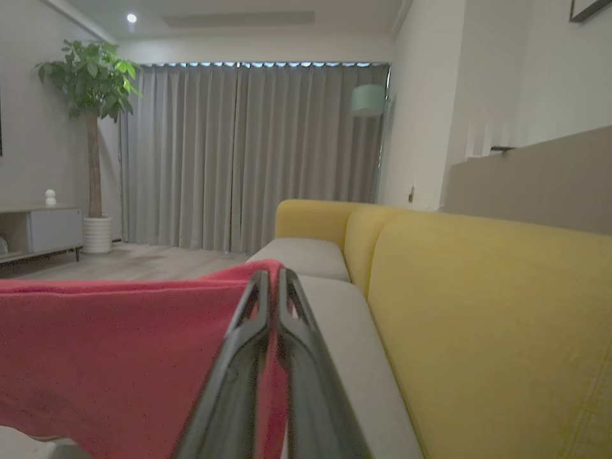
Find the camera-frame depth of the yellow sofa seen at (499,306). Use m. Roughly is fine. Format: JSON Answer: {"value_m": 0.4}
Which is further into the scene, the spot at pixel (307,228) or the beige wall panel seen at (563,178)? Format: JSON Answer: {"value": "spot at pixel (307,228)"}
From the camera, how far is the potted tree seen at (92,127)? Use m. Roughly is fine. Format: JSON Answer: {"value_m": 2.8}
